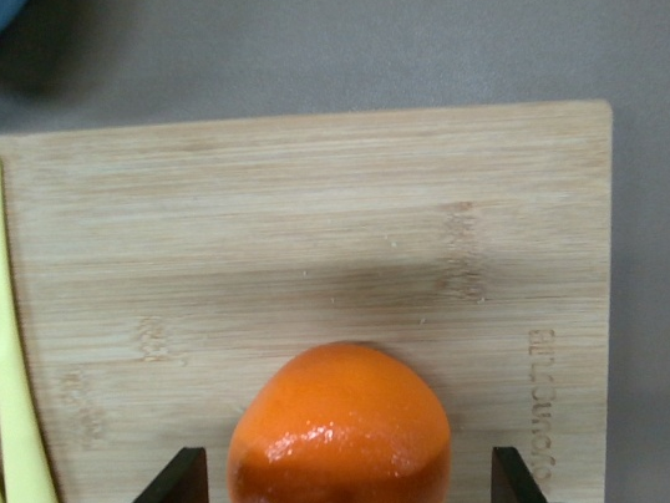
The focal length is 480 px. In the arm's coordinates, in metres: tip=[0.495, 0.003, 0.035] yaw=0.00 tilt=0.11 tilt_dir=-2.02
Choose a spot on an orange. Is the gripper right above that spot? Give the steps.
Orange: at (340, 451)
Spot straight below the gripper: (350, 458)
Offset right in the image: about 0.000 m
Offset up in the image: about 0.016 m
Image right, in the arm's axes = (cos(yaw), sin(yaw)) = (cos(0.00), sin(0.00)) = (1.000, 0.000)
Image up, in the arm's axes = (-sin(yaw), cos(yaw)) = (0.000, 1.000)
Move = offset right * image right + offset up * image up = 0.000 * (1.000, 0.000) + 0.016 * (0.000, 1.000) = (0.000, 0.016) m
New position = tip + move = (0.495, 0.003) + (0.000, 0.016) = (0.495, 0.019) m
Distance to move = sqrt(0.000^2 + 0.016^2) = 0.016 m
Lined up (within 0.02 m)? 0.016 < 0.02, so yes
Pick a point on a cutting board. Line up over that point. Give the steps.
Cutting board: at (187, 257)
Spot straight below the gripper: (350, 458)
Offset right in the image: about -0.063 m
Offset up in the image: about 0.066 m
Image right, in the arm's axes = (cos(yaw), sin(yaw)) = (cos(0.00), sin(0.00)) = (1.000, 0.000)
Image up, in the arm's axes = (-sin(yaw), cos(yaw)) = (0.000, 1.000)
Move = offset right * image right + offset up * image up = -0.063 * (1.000, 0.000) + 0.066 * (0.000, 1.000) = (-0.063, 0.066) m
New position = tip + move = (0.495, 0.003) + (-0.063, 0.066) = (0.432, 0.069) m
Distance to move = sqrt((-0.063)^2 + 0.066^2) = 0.091 m
Lined up before moving (within 0.02 m)? 0.091 >= 0.02, so no
